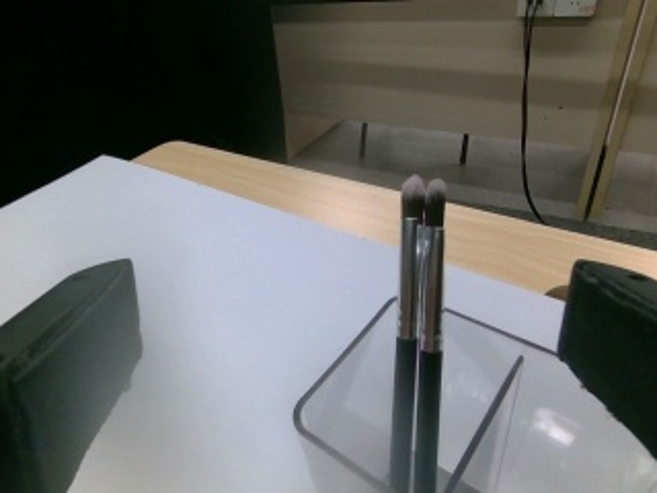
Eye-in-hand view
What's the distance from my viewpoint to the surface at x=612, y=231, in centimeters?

134.7 centimeters.

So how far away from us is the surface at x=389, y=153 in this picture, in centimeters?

191.9 centimeters.

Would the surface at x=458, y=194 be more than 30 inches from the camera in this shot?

Yes.

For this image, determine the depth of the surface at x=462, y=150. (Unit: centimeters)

182.3 centimeters.

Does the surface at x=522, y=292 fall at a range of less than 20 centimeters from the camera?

No.

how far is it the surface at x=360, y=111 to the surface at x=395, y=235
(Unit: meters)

1.265 meters.

